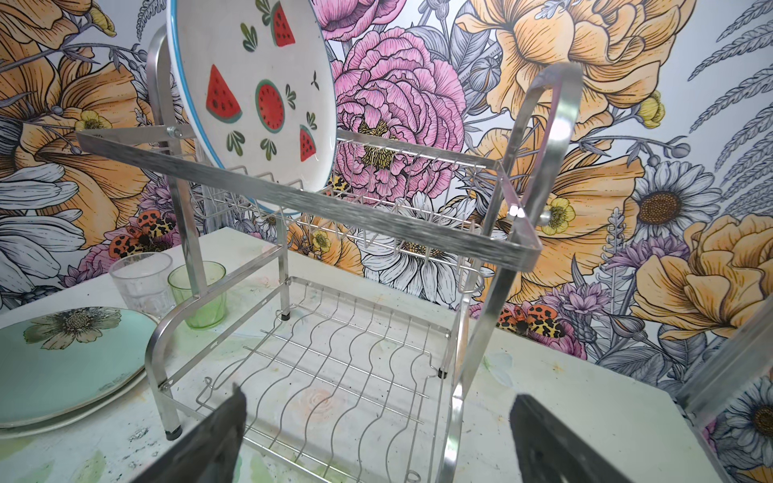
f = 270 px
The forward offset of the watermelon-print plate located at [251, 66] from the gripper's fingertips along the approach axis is 21.0 cm.
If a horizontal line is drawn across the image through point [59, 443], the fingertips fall above it.
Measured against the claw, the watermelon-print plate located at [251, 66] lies left.
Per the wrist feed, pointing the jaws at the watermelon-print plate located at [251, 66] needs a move up.
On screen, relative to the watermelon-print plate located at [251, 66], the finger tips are lower.
